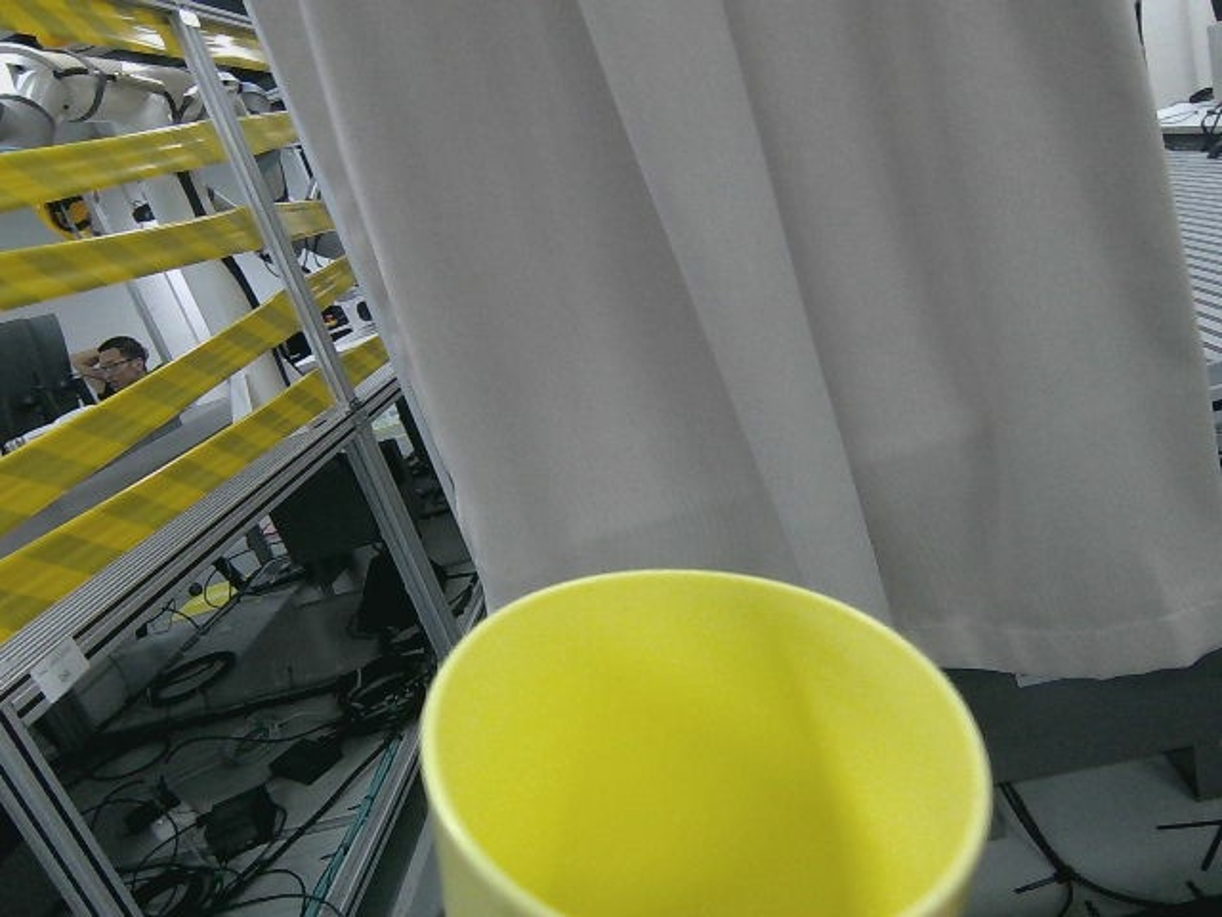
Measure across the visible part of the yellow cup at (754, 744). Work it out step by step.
Actual span ≈ 6.9 cm
Edges: (422, 744), (982, 744)
Span in the image = 982 - 422 = 560 px
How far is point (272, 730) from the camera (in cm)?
223.3
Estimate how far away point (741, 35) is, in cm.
71.7
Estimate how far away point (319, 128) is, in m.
0.745
